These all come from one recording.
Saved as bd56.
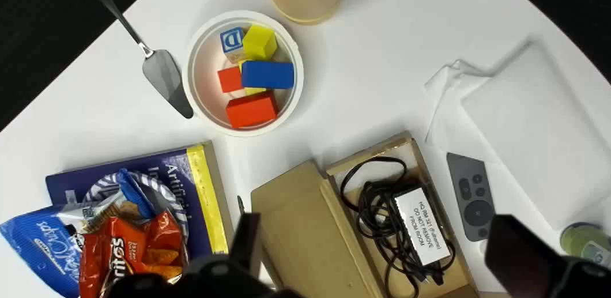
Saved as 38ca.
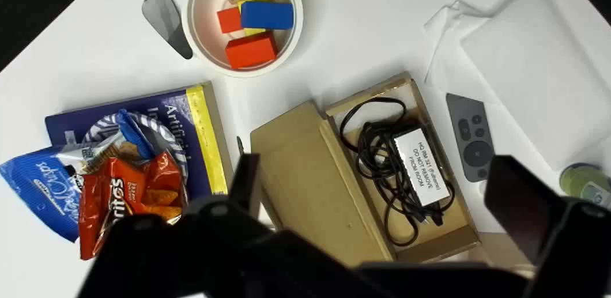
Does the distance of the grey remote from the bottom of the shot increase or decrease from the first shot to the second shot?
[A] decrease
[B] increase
[B] increase
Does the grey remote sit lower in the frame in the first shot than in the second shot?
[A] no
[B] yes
[B] yes
